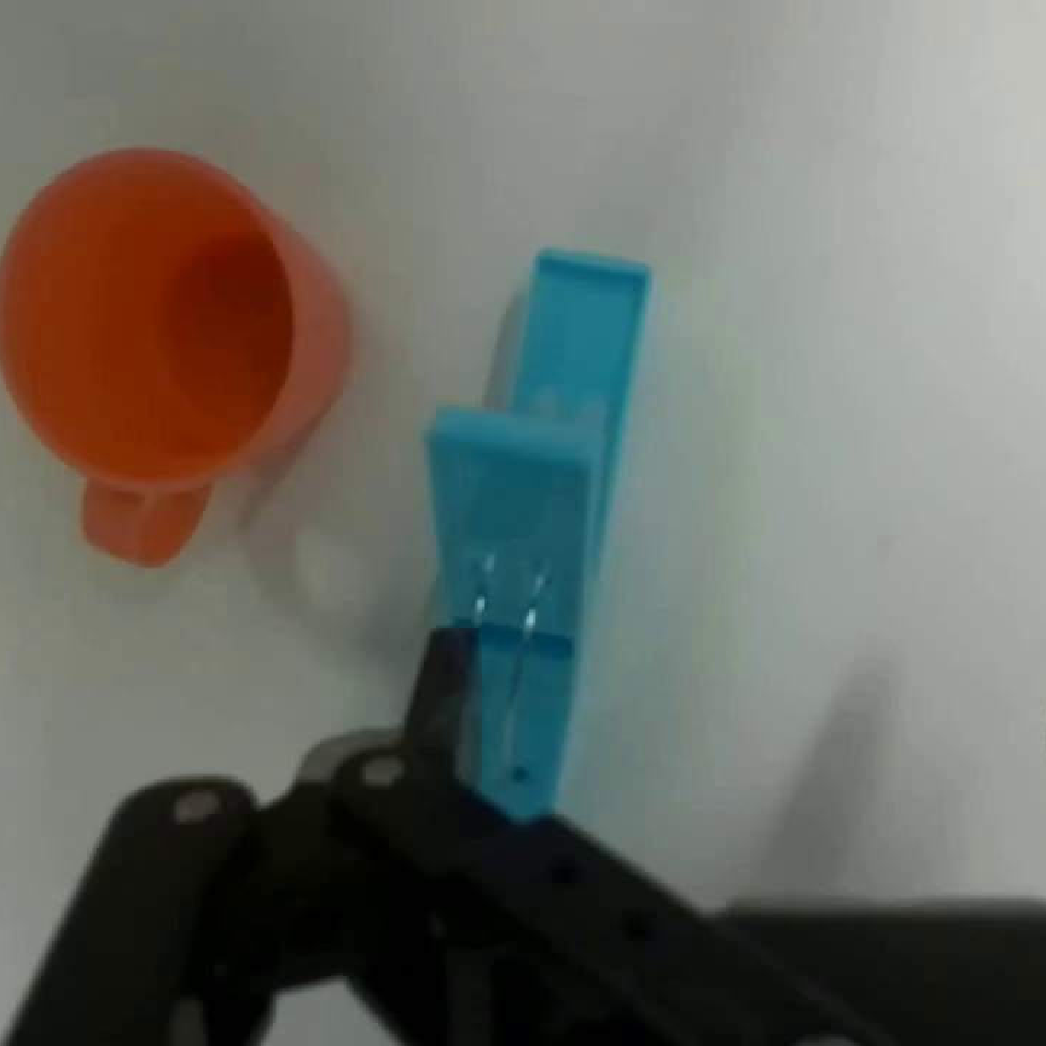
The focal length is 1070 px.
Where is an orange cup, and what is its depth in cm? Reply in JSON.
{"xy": [175, 336], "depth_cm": 22.0}
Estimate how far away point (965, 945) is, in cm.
9.2
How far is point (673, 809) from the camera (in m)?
0.223
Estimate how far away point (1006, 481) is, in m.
0.200
